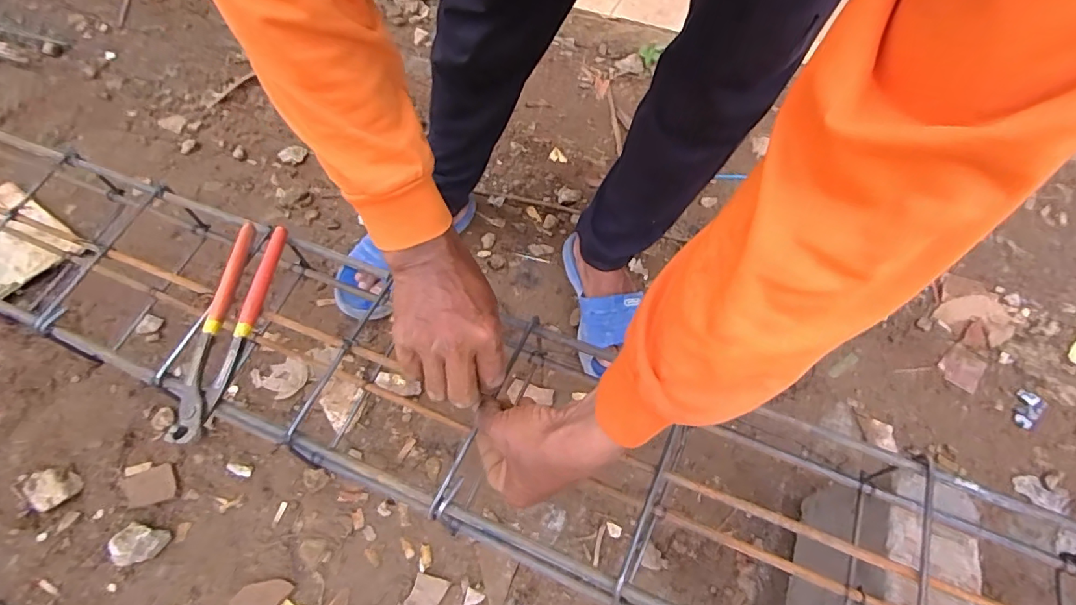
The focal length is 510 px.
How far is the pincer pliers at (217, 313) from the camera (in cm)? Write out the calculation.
Edges: (274, 229), (190, 441)
Real span parallel to the image plane ≈ 21.5 cm
Span in pixels = √((274 − 190)² + (441 − 229)²) = 228 px
Distance = focal length × real span ÷ span in pixels = 510 × 21.5 ÷ 228 = 48.1 cm
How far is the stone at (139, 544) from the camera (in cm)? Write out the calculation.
Edges: (115, 565), (166, 529)
Real span parallel to the image plane ≈ 7.1 cm
Span in pixels = √((166 − 115)² + (565 − 529)²) = 62 px
Distance = focal length × real span ÷ span in pixels = 510 × 7.1 ÷ 62 = 58.4 cm
